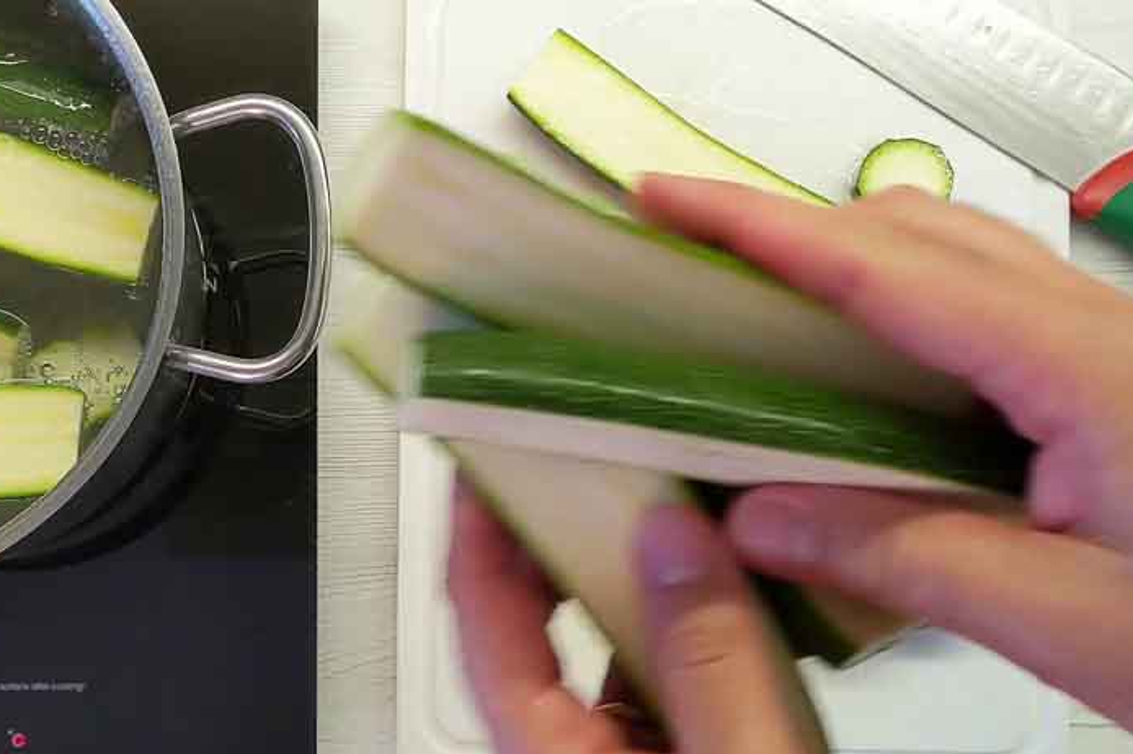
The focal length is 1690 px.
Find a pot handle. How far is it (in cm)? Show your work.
Position in the image: (315, 240)
Edges: (265, 384), (271, 98)
Span in pixels = √((271 − 265)² + (384 − 98)²) = 286 px
Real span ≈ 9.5 cm
Distance from the camera = focal length × real span ÷ span in pixels = 1690 × 9.5 ÷ 286 = 56.1 cm
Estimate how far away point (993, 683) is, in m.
0.635
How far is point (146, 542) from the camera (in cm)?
64.9
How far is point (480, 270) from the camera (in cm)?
46.6
